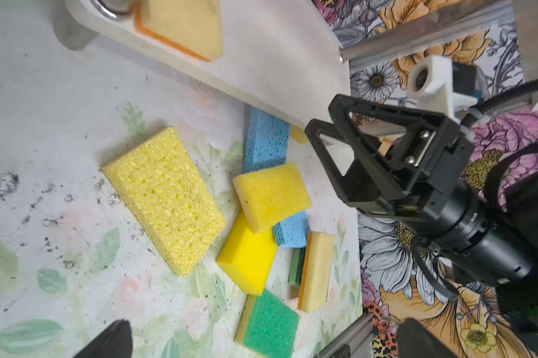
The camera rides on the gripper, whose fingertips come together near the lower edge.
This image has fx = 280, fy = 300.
Tell me how much farther the gripper must advance to line up with the thick yellow sponge at (x=154, y=177). Measure in centimeters. Reply in plain English.
Close to 16.3 centimetres.
how far left or right do the fingers have to go to be in line with the thick yellow sponge at (x=154, y=177)
Measure in centimeters. Reply in plain English.
Something like 10.3 centimetres left.
